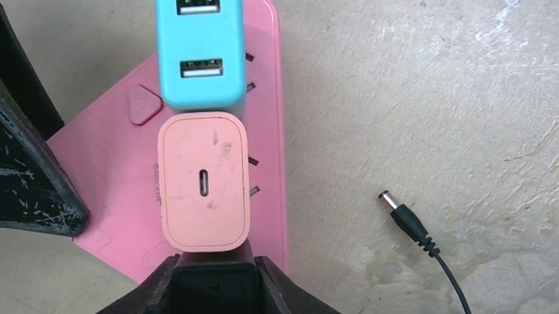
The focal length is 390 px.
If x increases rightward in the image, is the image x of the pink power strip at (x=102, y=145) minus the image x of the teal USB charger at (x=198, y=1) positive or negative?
negative

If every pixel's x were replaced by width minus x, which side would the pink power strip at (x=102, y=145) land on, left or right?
right

